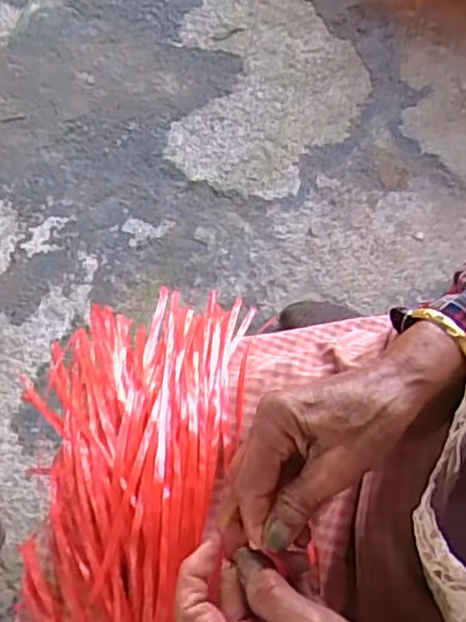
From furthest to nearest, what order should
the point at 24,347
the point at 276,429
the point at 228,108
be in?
the point at 228,108 → the point at 24,347 → the point at 276,429

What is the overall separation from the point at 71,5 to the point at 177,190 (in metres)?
0.38

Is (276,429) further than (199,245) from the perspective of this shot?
No

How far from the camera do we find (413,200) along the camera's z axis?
970 mm

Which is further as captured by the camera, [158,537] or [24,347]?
[24,347]

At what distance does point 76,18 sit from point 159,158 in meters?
0.29

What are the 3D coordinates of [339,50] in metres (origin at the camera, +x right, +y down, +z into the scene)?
(0.171, -0.418, 1.066)

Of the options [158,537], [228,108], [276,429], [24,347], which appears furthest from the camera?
[228,108]

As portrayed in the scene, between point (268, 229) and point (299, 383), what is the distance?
0.48 meters

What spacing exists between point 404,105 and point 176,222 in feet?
1.30

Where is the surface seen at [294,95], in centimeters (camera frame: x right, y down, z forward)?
(9.5, -33.3, 103.0)

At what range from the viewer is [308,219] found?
0.96 meters

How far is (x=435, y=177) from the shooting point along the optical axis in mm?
983

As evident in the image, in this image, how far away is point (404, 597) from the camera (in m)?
0.42

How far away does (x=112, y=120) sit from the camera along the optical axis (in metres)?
1.01

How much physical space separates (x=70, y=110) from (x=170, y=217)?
240 mm

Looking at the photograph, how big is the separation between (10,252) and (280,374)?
23.09 inches

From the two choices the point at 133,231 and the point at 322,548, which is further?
the point at 133,231

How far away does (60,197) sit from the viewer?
981 millimetres

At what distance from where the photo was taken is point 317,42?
1065mm

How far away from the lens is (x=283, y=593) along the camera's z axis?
0.38 meters

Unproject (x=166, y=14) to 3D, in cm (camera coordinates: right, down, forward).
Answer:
(-10.6, -47.7, 107.1)

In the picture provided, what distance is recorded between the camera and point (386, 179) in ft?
3.22
